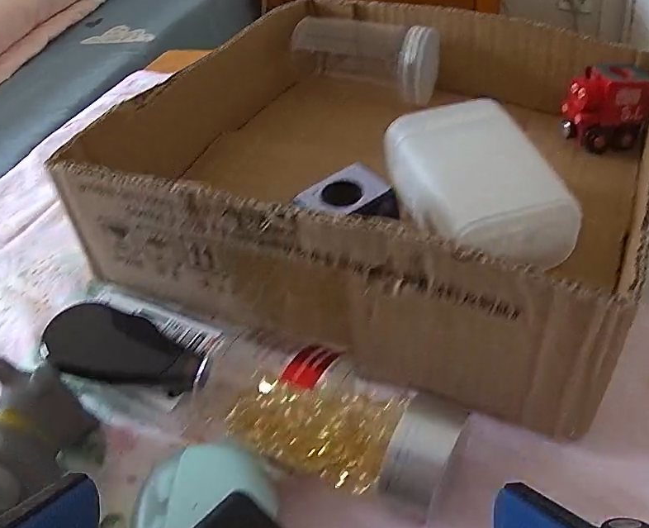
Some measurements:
> Less than 0.11 m between the lens and point (342, 468)?
no
> Which is more close to camera, point (513, 216) or point (7, 246)? Tell me briefly.
Going with point (513, 216).
> In three-dimensional space, how far apart are point (549, 324) and point (513, 216)? Tell me briefly.
Somewhere around 0.065 m.
> What is the distance between the camera and point (632, 126)? Tell me briefly.
It's 0.336 m away.
> What depth does the camera see point (375, 159) at? Tell me briefly.
It's about 0.356 m away.
> Could you check which is nearer to the camera, point (549, 324) or point (618, 270)? Tell me briefly.
Point (549, 324) is nearer the lens.
